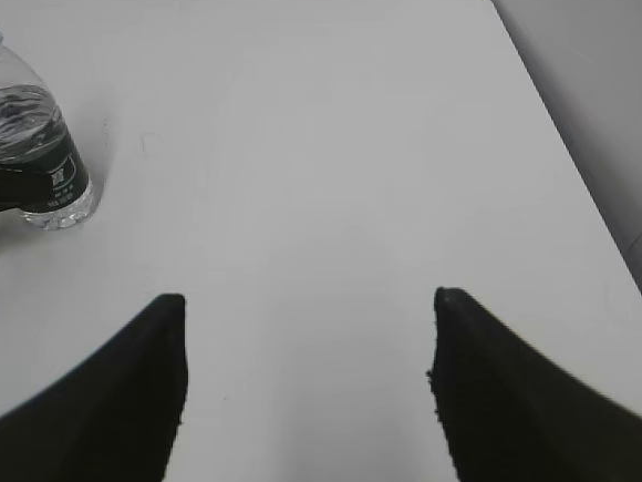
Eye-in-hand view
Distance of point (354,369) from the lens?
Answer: About 37.3 centimeters.
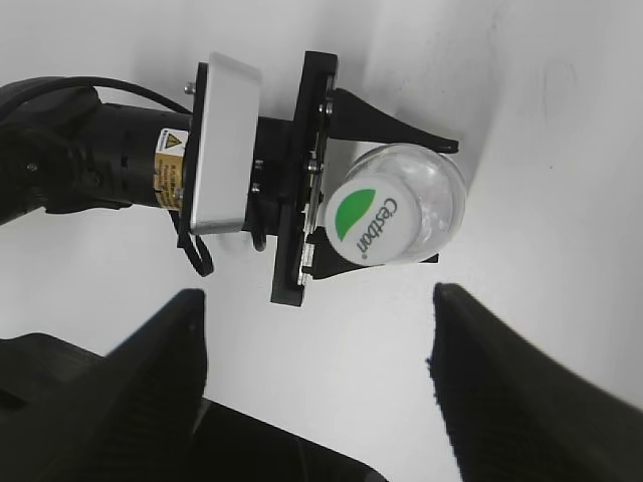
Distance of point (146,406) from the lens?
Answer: About 8.3 centimeters.
